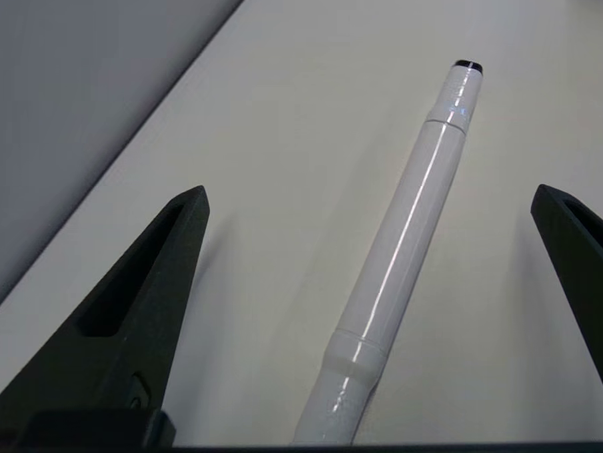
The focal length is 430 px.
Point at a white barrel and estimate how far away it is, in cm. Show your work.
Location: (406, 229)
Endpoints: (371, 246), (422, 266)
Apparent size = √((422 − 371)² + (266 − 246)²) = 55 px
Physical size ≈ 1.8 cm
Depth = focal length × physical size ÷ apparent size = 430 × 1.8 ÷ 55 = 14.1 cm
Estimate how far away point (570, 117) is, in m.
0.176
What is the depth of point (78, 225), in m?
0.159
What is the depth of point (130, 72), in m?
0.172
